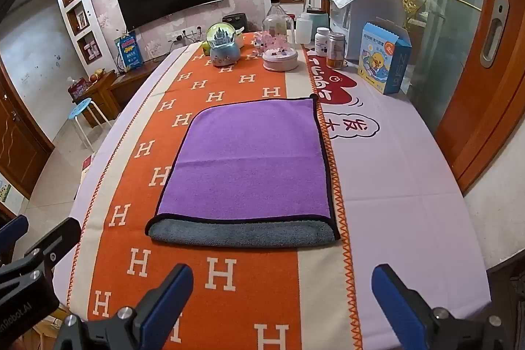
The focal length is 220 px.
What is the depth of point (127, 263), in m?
0.301
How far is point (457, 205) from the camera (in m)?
0.326
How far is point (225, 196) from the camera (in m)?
0.354
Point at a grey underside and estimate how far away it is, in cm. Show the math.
Location: (172, 231)
Endpoints: (241, 223), (241, 247)
Span in the image = 247 − 223 = 24 px
Real span ≈ 3.4 cm
Distance = focal length × real span ÷ span in the image = 220 × 3.4 ÷ 24 = 31.2 cm
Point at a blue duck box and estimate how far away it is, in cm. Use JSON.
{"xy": [386, 46], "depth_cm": 40.2}
